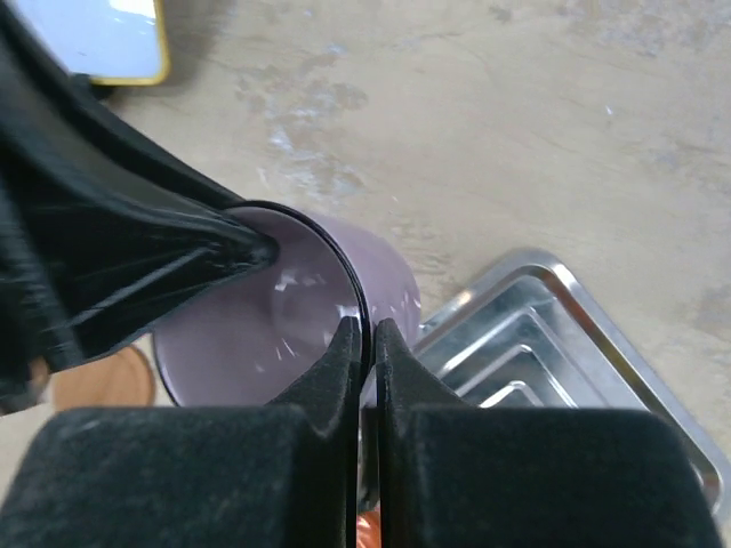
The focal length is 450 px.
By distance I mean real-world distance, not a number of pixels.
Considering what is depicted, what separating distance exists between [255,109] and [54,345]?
34.6 cm

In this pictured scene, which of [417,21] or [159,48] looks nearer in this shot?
[159,48]

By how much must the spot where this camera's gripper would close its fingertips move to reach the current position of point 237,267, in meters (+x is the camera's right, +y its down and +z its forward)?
(-0.050, -0.020, 0.020)

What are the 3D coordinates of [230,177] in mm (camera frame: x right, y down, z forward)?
(-132, -95, 413)

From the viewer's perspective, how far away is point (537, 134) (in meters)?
0.400

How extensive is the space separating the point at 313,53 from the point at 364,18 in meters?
0.060

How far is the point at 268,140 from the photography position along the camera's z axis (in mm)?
415

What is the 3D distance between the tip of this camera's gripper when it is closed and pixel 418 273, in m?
0.244

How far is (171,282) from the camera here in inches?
5.98

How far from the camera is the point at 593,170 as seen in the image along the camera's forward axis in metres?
0.392

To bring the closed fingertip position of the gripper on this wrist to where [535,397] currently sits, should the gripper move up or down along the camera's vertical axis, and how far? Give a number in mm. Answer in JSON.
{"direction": "down", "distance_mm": 82}

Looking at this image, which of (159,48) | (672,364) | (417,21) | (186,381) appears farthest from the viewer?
(417,21)

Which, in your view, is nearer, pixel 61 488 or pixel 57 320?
pixel 61 488

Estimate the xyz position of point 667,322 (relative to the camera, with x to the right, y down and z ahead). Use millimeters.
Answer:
(246, 36, 370)

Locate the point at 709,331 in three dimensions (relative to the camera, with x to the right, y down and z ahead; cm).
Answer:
(27.9, 4.3, 36.7)

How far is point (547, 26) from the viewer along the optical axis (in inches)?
16.26

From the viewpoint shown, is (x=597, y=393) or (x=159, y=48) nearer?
(x=597, y=393)

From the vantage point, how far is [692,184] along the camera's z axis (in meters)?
0.384

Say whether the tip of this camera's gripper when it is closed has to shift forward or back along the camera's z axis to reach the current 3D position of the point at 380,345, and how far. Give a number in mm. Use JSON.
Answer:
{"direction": "back", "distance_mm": 33}

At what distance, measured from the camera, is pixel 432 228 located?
39.4 cm

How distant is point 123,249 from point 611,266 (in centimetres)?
37.2

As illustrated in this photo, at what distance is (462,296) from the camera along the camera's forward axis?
0.378 m

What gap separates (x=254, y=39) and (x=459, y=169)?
23.7 cm

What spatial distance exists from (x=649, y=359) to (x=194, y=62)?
0.492m

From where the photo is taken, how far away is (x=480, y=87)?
40.9cm

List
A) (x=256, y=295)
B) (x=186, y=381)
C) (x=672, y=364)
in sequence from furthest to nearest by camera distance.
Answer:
(x=672, y=364) > (x=256, y=295) > (x=186, y=381)
